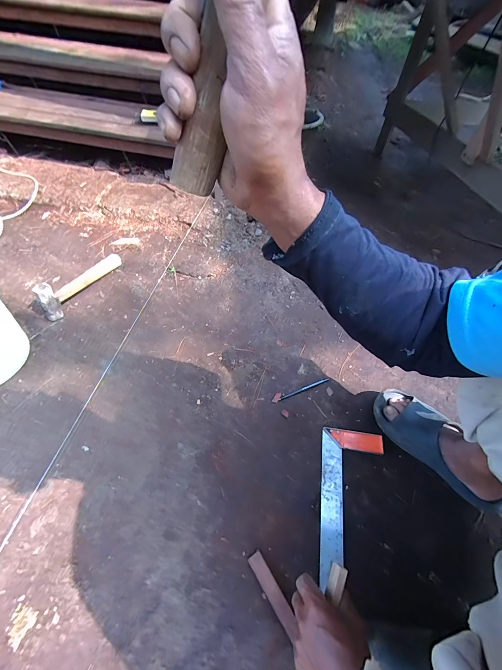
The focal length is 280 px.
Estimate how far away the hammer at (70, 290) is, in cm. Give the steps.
Edges: (35, 299), (121, 263)
Actual size parallel to the image plane: about 27.4 cm
Apparent size = sqrt((121 - 35)^2 + (299 - 263)^2) = 93 px
Distance from the camera = focal length * actual size / apparent size = 280 * 27.4 / 93 = 82.5 cm
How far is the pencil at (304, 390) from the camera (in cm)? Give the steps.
Edges: (278, 399), (330, 378)
Actual size parallel to the image plane: about 13.8 cm
Apparent size = sqrt((330 - 278)^2 + (399 - 378)^2) = 56 px
Distance from the camera = focal length * actual size / apparent size = 280 * 13.8 / 56 = 69.0 cm
